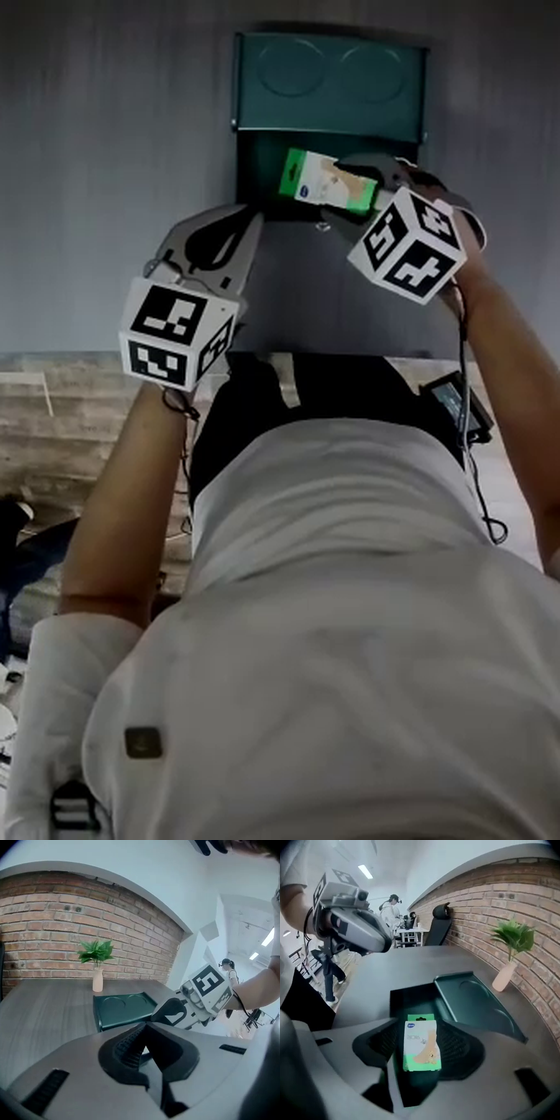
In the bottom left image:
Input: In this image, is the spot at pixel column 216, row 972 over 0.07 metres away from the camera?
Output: yes
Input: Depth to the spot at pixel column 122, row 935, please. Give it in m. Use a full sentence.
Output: The spot at pixel column 122, row 935 has a depth from the camera of 0.565 metres.
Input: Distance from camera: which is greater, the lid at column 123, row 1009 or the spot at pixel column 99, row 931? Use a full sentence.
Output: Between the lid at column 123, row 1009 and the spot at pixel column 99, row 931, the more distant from the lens is the spot at pixel column 99, row 931.
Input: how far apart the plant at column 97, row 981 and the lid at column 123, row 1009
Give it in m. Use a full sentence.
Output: Between the plant at column 97, row 981 and the lid at column 123, row 1009, the distance is 0.249 metres.
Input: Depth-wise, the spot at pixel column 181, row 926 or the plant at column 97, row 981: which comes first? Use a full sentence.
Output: Comparing how far the spot at pixel column 181, row 926 and the plant at column 97, row 981 are from the camera, the nearer is the plant at column 97, row 981.
